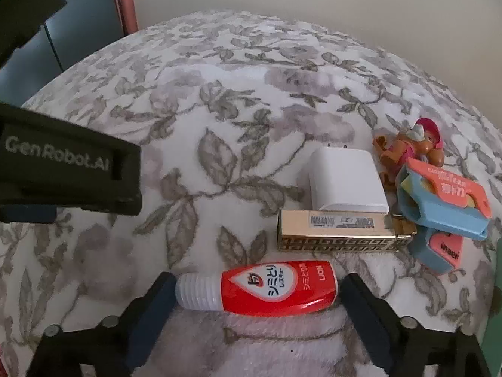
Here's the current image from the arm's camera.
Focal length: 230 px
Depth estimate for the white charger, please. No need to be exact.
0.12 metres.
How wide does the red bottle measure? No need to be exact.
0.02 metres.
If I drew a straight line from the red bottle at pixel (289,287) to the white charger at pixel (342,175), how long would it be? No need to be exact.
0.07 metres.
